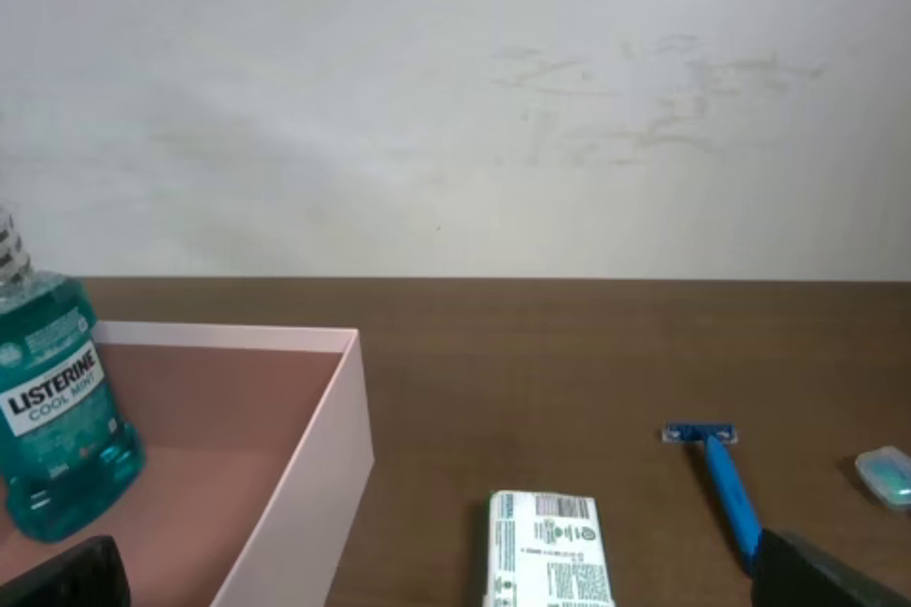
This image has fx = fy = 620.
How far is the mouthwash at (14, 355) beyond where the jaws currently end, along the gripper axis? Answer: 185 mm
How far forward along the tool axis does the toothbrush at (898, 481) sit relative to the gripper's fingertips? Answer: 198 mm
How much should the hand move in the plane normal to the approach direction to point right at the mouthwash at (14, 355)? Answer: Left by 191 mm and down by 53 mm
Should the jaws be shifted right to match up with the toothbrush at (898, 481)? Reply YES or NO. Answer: YES
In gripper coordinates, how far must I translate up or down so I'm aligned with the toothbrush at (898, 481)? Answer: Down by 133 mm
